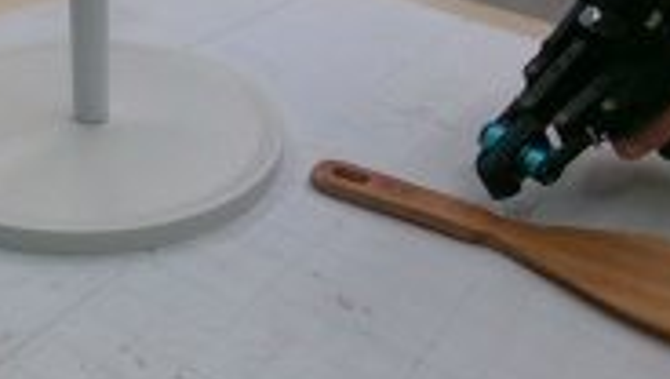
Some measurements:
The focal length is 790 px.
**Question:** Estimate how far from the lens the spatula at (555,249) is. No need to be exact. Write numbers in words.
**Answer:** Thirty-nine centimetres

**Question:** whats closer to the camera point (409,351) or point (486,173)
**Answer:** Point (409,351)

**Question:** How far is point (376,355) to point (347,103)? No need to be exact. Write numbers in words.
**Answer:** Twenty-two centimetres

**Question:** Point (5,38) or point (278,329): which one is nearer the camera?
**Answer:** Point (278,329)

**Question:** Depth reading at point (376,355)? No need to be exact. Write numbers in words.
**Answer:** Thirty-two centimetres

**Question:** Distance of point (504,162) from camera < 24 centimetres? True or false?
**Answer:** False

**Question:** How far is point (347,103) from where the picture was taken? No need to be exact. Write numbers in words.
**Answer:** Fifty centimetres

